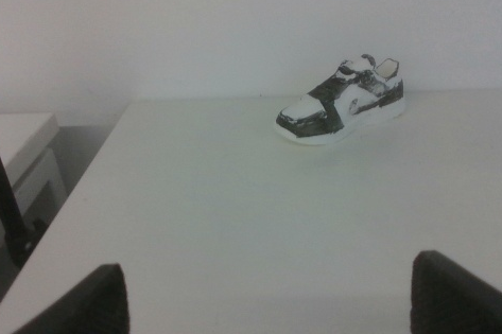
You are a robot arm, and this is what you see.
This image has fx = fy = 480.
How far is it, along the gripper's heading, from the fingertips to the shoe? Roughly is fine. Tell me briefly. 0.41 m from the fingertips.
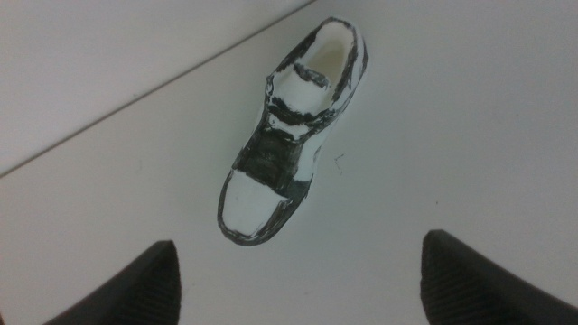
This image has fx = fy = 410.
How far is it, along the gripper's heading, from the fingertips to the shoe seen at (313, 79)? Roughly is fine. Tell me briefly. 0.15 m from the fingertips.
